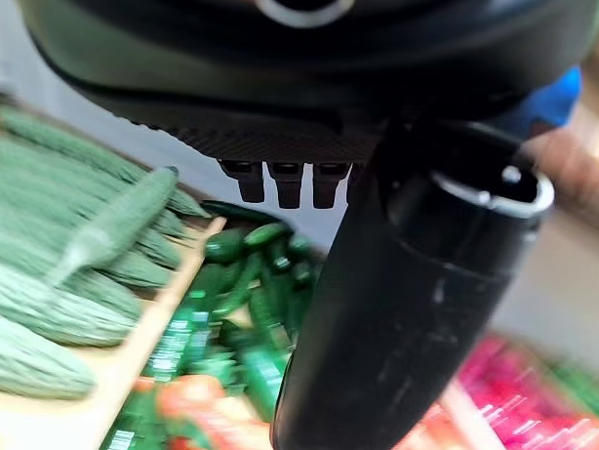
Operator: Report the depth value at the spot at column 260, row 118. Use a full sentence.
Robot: From where the picture was taken, the spot at column 260, row 118 is about 2.3 in away.
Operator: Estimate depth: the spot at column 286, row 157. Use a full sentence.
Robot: The z-distance from the camera to the spot at column 286, row 157 is 3.3 in.
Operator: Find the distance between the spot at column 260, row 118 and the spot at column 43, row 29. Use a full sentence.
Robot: A string stretched from the spot at column 260, row 118 to the spot at column 43, row 29 would measure 1.4 in.
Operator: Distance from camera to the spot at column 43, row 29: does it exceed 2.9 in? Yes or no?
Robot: No
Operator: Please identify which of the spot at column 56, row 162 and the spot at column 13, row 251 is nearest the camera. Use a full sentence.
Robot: Between the spot at column 13, row 251 and the spot at column 56, row 162, the nearer to the camera turns out to be the spot at column 13, row 251.
